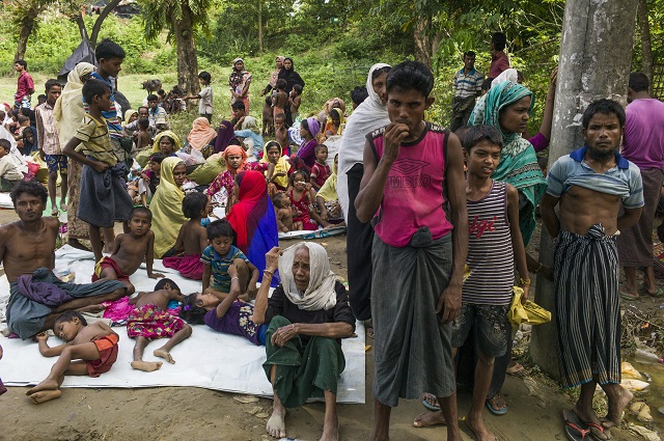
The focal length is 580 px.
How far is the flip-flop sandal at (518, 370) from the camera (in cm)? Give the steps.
Edges: (508, 367), (529, 374)
Real span ≈ 14.1 cm
Span in pixels = √((529 - 508)² + (374 - 367)²) = 22 px
Distance from the camera = focal length · real span / span in pixels = 580 · 14.1 / 22 = 371.7 cm
